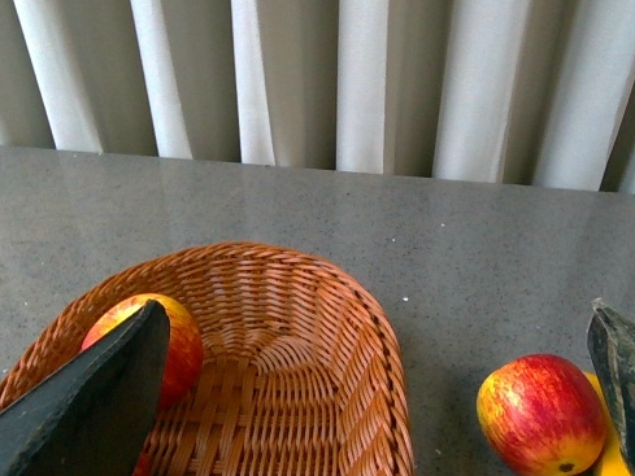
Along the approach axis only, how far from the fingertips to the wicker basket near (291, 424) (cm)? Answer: 14.4 cm
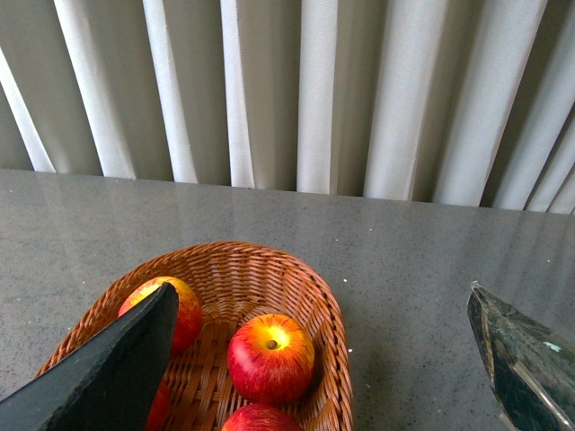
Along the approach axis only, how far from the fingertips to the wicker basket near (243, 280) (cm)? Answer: 25.0 cm
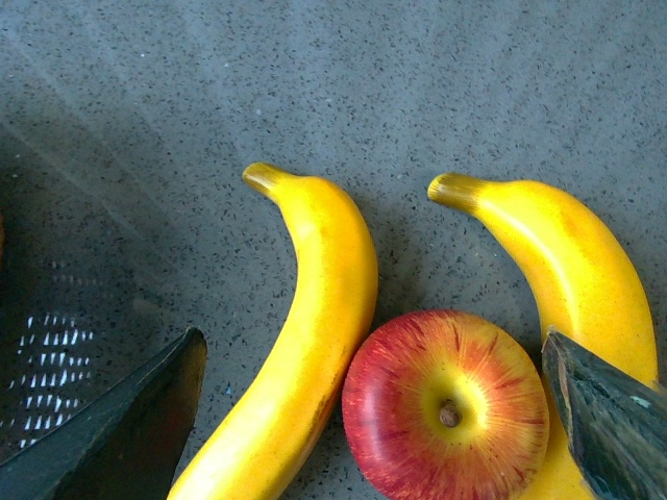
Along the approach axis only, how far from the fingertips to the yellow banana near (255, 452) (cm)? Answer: 2.0 cm
